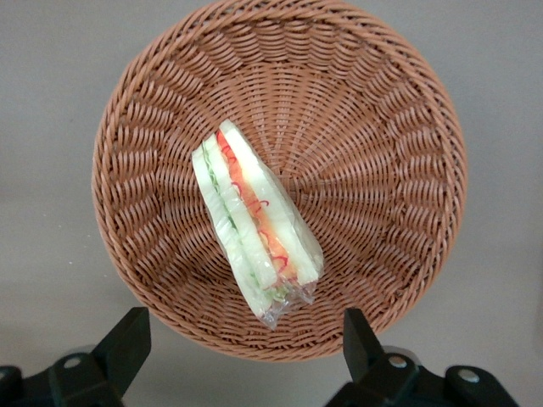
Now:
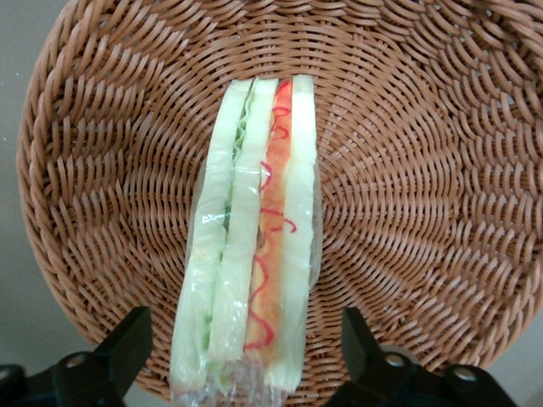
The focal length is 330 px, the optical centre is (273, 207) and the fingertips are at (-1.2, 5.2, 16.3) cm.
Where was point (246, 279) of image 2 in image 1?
[260, 244]
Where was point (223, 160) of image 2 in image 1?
[213, 196]
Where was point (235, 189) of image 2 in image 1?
[227, 206]
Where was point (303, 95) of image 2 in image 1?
[230, 132]
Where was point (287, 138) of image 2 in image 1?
[236, 161]
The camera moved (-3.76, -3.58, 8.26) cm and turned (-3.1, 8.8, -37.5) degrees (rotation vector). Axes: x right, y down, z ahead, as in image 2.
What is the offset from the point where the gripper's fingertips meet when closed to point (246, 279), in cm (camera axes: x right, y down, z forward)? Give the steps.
In image 1: (260, 244)
Lens distortion: small
Without the rotation = (260, 244) rotated by (3.1, -8.8, 37.5) degrees = (198, 196)
Disparity in y = 196 − 279 = -83 px
Pixels from centre = 196 − 207 = -11 px
Depth = (focal length × move down − pixels from centre × move ahead) / disparity = (330 × (-3.58) − (-11) × 8.26) / (-83) = (-1181.4 − (-90.86)) / (-83) = -1090.54 / (-83) = 13.1 cm
Right of the camera = (x − centre x) × depth / focal length = (246 − 273) × 13.1 / 330 = -1.1 cm
Down from the camera = (y − centre y) × depth / focal length = (279 − 207) × 13.1 / 330 = 2.9 cm
From the fingertips = (right, down, depth) − fingertips = (-1.1, 2.9, 13.1) − (-1.2, 5.2, 16.3) = (0.1, -2.3, -3.2) cm
Between the fingers? no
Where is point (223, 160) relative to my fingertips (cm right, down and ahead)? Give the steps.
In image 1: (213, 196)
Lens distortion: small
Without the rotation = (213, 196) rotated by (3.1, -8.8, 37.5) degrees = (188, 126)
Disparity in x = 188 − 223 = -35 px
Pixels from centre = 188 − 273 = -85 px
Depth = (focal length × move right − pixels from centre × move ahead) / disparity = (330 × (-3.76) − (-85) × 8.26) / (-35) = (-1240.8 − (-702.1)) / (-35) = -538.7 / (-35) = 15.4 cm
Right of the camera = (x − centre x) × depth / focal length = (223 − 273) × 15.4 / 330 = -2.3 cm
Down from the camera = (y − centre y) × depth / focal length = (160 − 207) × 15.4 / 330 = -2.2 cm
From the fingertips = (right, down, depth) − fingertips = (-2.3, -2.2, 15.4) − (-1.2, 5.2, 16.3) = (-1.1, -7.4, -0.9) cm
Between the fingers? no
